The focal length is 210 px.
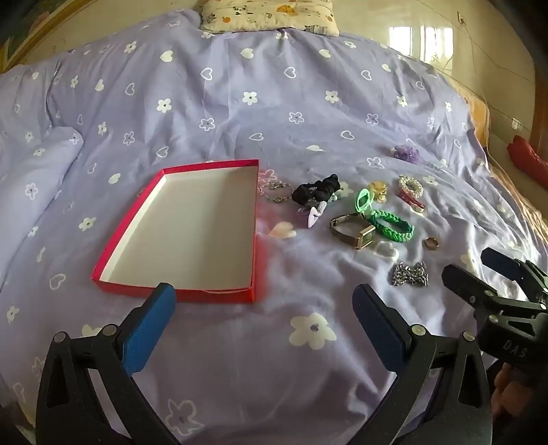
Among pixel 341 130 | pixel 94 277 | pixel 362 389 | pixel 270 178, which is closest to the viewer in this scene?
pixel 362 389

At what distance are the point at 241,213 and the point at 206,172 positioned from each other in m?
0.152

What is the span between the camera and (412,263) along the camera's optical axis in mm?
214

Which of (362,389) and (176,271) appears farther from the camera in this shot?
(176,271)

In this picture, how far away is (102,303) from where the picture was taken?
0.643ft

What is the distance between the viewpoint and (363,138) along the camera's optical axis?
497mm

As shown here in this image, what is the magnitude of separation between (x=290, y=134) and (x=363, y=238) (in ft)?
1.174

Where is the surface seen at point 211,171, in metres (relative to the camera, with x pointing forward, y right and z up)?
(0.410, -0.108, 0.108)

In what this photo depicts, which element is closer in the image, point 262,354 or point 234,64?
point 262,354

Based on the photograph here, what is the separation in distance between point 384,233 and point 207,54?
59.4cm

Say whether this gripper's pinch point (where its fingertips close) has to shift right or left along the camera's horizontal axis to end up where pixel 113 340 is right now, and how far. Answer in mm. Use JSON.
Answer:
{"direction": "left", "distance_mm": 56}

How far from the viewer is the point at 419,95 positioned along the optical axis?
0.476 meters

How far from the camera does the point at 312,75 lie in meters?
0.503

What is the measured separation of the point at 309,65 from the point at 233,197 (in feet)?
1.607

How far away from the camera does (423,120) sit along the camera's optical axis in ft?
1.622

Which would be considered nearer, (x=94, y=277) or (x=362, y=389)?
(x=362, y=389)

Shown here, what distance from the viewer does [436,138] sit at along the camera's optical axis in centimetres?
50.1

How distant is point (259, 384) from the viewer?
12.8 centimetres

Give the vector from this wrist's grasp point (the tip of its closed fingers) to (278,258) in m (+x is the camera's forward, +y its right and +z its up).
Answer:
(0.108, 0.017, -0.003)

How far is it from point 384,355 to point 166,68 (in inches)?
26.76

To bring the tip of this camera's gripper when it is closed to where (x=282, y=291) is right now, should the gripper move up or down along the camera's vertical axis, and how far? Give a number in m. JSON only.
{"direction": "down", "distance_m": 0.033}

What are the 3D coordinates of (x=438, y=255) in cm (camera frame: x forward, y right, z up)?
(21.4, 23.8, -4.2)

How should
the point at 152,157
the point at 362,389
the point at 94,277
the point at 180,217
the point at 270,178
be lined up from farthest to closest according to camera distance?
the point at 152,157 > the point at 270,178 > the point at 180,217 > the point at 94,277 > the point at 362,389

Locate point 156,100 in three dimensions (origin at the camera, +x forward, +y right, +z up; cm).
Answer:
(45.3, -29.7, 34.4)

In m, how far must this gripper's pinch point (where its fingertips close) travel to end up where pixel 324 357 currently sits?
0.086

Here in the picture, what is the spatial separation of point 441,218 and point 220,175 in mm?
430

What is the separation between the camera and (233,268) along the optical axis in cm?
24.0
